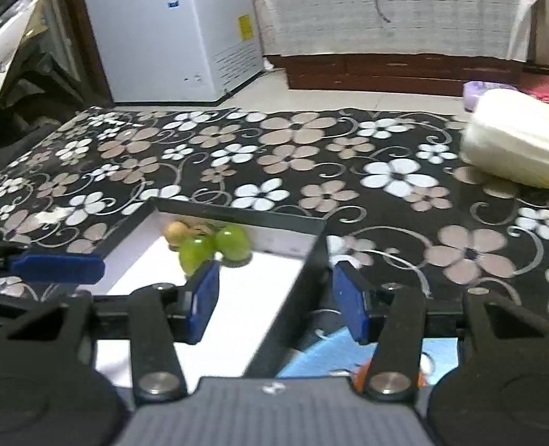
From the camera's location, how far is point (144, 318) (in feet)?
0.272

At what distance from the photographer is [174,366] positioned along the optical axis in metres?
0.065

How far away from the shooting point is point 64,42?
197.1cm

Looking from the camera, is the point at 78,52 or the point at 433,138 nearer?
the point at 433,138

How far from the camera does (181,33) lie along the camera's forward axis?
1.711 meters

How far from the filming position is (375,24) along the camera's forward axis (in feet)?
4.938

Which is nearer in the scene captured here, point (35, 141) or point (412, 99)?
point (35, 141)

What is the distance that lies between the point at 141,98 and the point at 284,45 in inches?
35.06

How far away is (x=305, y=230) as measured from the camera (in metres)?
0.296

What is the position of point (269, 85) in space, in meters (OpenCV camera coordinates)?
(-0.029, -0.741, 2.039)

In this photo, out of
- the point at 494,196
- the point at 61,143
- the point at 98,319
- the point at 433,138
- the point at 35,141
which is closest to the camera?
the point at 98,319

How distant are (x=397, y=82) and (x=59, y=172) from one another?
151.7 centimetres

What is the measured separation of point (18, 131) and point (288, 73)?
130.6 cm

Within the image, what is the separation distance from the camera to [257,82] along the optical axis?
2.091 metres

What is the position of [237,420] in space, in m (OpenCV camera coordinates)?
(-0.005, 0.030, 0.053)

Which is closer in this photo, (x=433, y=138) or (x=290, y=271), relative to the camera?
(x=290, y=271)

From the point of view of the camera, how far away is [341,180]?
1.308 ft

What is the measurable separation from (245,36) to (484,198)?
198.8cm

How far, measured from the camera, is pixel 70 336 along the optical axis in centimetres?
6.7

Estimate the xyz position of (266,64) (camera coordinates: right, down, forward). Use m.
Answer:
(-0.049, -0.953, 2.255)

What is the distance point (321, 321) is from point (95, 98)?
156.9 centimetres

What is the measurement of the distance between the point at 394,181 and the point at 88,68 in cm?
229.4

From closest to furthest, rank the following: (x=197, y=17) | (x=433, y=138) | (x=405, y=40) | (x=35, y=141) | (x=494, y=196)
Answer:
(x=494, y=196), (x=433, y=138), (x=35, y=141), (x=405, y=40), (x=197, y=17)
